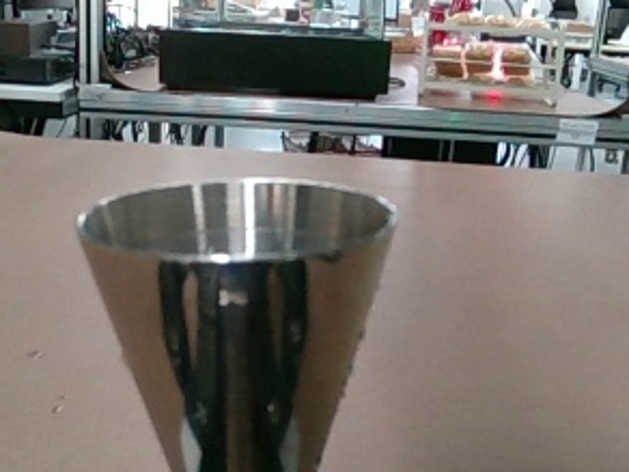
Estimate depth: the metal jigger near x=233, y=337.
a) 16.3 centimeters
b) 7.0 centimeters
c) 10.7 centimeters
c) 10.7 centimeters
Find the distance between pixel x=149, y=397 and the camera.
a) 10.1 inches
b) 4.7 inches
b) 4.7 inches
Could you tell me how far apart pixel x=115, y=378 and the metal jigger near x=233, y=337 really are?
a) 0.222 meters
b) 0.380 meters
b) 0.380 meters
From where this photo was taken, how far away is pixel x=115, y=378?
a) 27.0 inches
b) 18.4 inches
b) 18.4 inches
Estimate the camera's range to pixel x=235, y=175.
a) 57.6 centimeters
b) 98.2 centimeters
b) 98.2 centimeters
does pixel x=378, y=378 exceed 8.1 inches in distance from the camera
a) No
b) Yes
b) Yes
